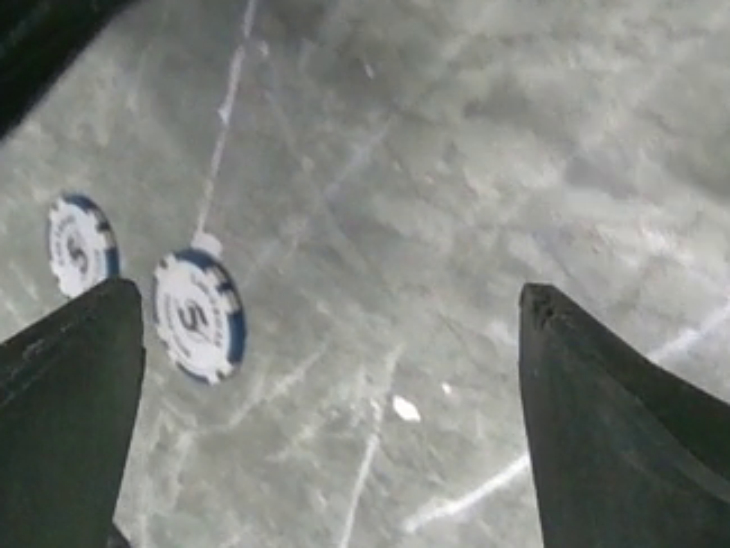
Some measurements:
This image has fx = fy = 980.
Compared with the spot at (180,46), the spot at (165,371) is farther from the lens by 4.2 centimeters.
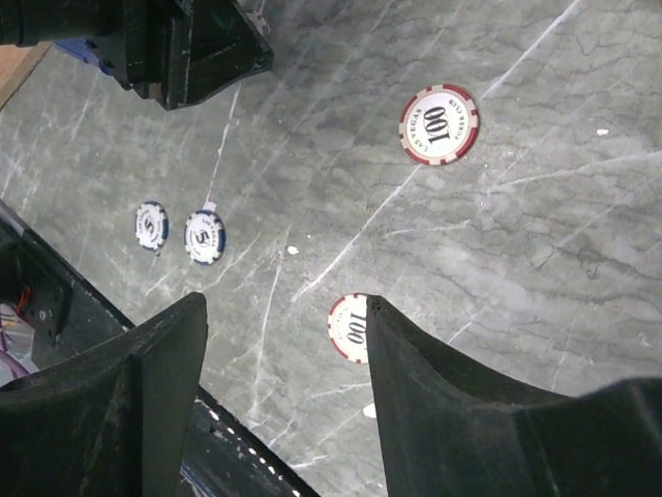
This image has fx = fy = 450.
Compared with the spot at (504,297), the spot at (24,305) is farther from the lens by 24.3 centimeters.
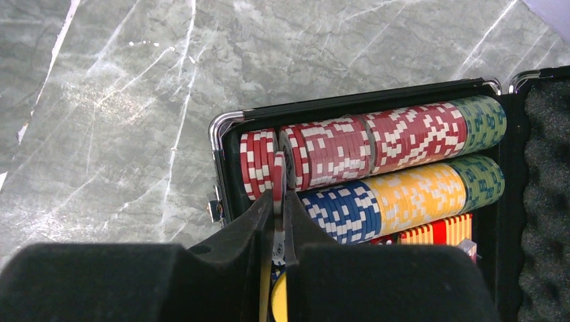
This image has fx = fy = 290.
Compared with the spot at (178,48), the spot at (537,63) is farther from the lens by 8.9 centimeters.
